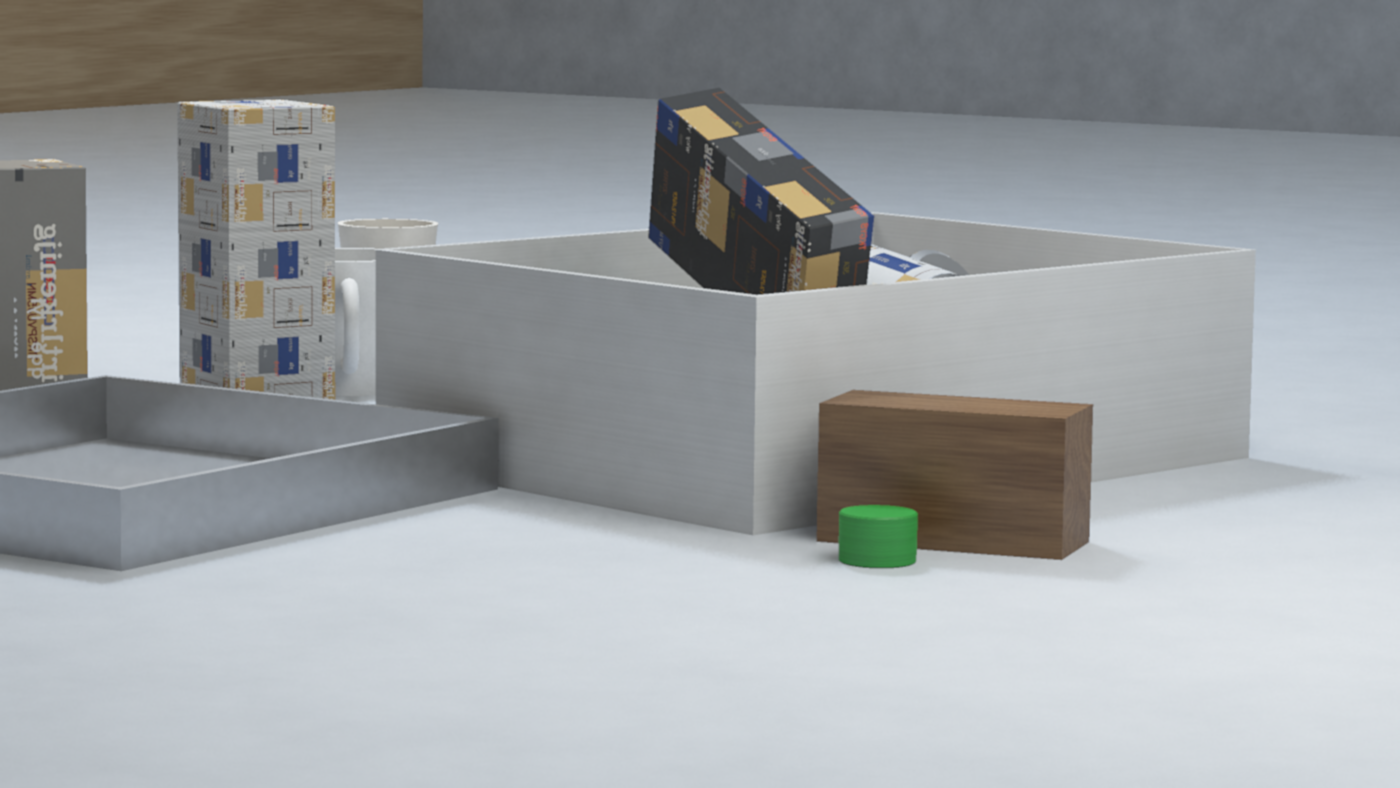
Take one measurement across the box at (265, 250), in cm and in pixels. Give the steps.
True size ≈ 9.7 cm
Opposite edges: (178, 250), (334, 250)
Size in pixels = 334 - 178 = 156 px
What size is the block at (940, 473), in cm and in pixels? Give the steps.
True size ≈ 13.4 cm
Opposite edges: (818, 466), (1090, 482)
Size in pixels = √((1090 - 818)² + (482 - 466)²) = 272 px
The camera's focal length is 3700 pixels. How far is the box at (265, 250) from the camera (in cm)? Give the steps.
Depth = focal length × true size / size in pixels = 3700 × 9.7 / 156 = 230.1 cm
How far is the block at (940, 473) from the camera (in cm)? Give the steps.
Depth = focal length × true size / size in pixels = 3700 × 13.4 / 272 = 182.3 cm
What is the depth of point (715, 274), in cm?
199.0
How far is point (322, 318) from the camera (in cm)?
223.4
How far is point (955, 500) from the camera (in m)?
1.805
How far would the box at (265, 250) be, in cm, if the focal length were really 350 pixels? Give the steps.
Depth = focal length × true size / size in pixels = 350 × 9.7 / 156 = 21.8 cm
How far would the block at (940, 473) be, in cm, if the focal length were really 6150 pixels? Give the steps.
Depth = focal length × true size / size in pixels = 6150 × 13.4 / 272 = 303.0 cm
